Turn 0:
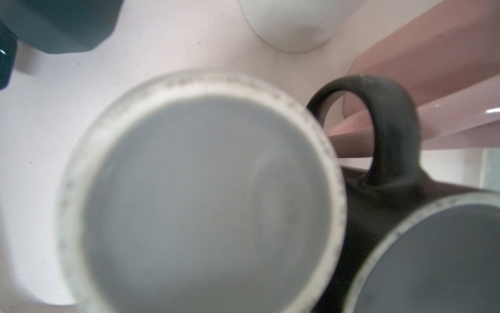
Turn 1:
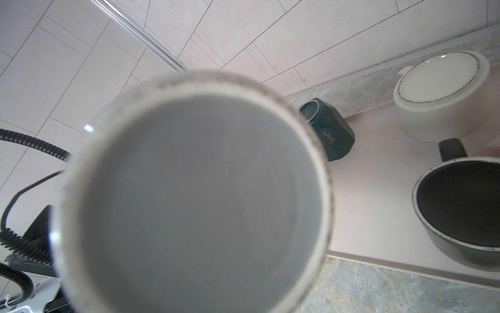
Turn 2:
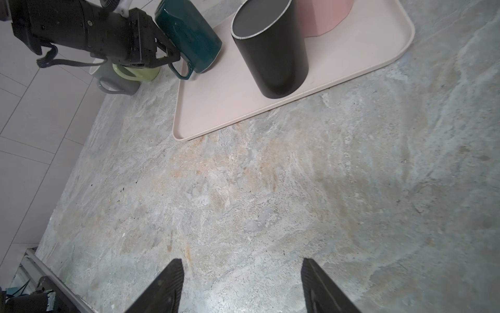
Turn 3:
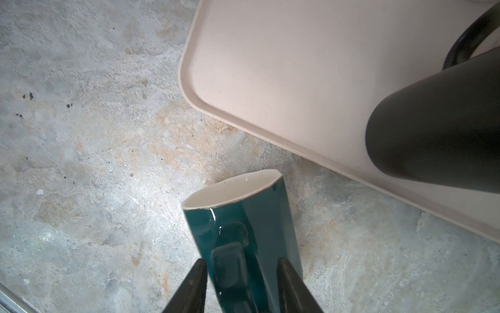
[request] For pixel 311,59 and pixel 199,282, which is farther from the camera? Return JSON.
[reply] {"result": "pixel 311,59"}
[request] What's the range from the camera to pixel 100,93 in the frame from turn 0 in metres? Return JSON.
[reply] {"result_m": 0.128}
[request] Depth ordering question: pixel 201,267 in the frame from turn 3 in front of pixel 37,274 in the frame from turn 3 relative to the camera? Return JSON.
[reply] {"result": true}
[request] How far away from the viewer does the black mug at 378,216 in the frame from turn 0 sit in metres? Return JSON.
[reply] {"result_m": 0.056}
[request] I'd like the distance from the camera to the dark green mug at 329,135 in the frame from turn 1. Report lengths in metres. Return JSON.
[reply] {"result_m": 0.336}
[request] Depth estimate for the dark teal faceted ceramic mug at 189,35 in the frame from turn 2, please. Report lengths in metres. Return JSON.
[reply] {"result_m": 0.338}
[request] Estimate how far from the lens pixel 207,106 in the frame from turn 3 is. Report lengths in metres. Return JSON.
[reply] {"result_m": 0.191}
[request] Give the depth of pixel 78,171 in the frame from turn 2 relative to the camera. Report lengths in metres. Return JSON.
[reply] {"result_m": 0.578}
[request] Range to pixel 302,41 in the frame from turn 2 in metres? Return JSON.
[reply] {"result_m": 0.224}
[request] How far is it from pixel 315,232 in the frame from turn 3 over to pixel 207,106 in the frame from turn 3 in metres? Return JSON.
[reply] {"result_m": 0.174}
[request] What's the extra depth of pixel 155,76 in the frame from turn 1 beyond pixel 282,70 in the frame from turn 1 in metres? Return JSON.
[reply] {"result_m": 0.191}
